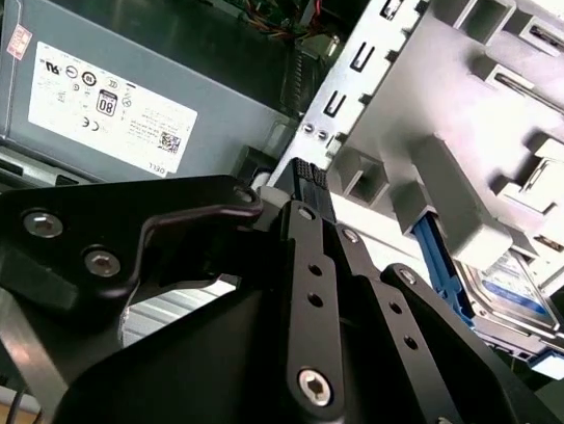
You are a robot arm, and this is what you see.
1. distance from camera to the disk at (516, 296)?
roughly 30.8 cm
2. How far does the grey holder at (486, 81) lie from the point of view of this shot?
roughly 30.8 cm
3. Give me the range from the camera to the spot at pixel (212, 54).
roughly 21.7 cm
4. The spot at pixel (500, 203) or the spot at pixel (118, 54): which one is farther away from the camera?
the spot at pixel (500, 203)
